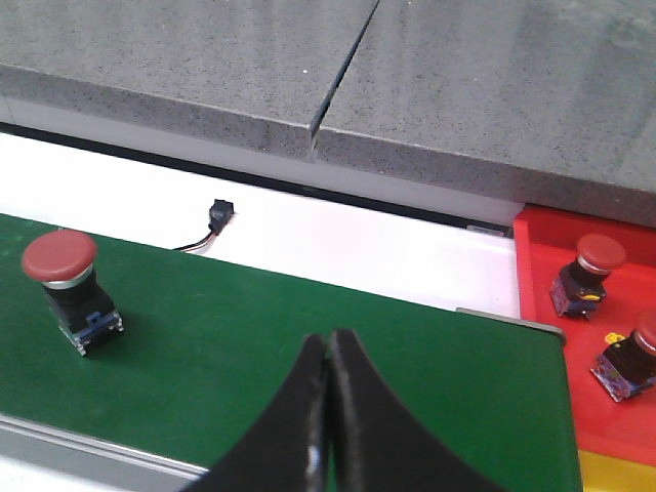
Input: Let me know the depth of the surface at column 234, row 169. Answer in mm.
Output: Its depth is about 569 mm.
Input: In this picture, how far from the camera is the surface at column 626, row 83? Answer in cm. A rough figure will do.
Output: That's 61 cm.
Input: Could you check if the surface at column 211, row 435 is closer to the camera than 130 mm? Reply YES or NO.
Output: NO
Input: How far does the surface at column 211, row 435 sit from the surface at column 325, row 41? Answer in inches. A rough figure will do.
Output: Roughly 20 in.
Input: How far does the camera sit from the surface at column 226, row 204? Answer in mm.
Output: Its depth is about 521 mm.
